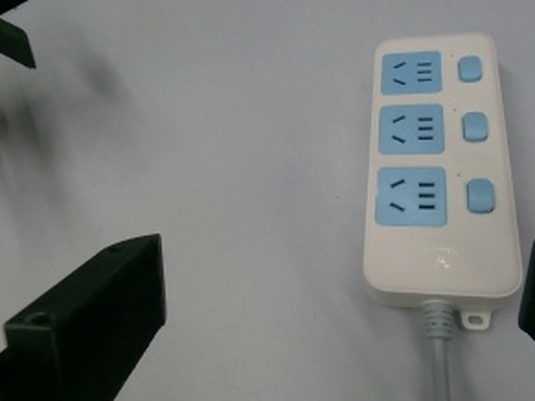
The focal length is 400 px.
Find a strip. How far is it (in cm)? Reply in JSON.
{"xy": [440, 166], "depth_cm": 20.4}
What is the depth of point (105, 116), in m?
0.32
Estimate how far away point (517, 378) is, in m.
0.18
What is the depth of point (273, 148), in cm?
27.0
